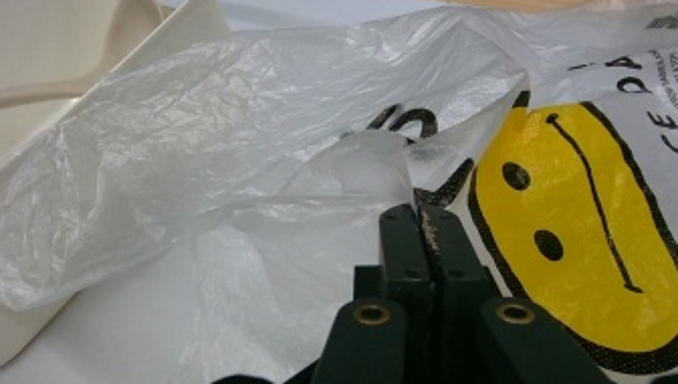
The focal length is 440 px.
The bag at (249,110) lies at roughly 0.26 metres from the camera.
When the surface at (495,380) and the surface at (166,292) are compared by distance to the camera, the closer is the surface at (495,380).
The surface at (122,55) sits 0.43 metres from the camera.
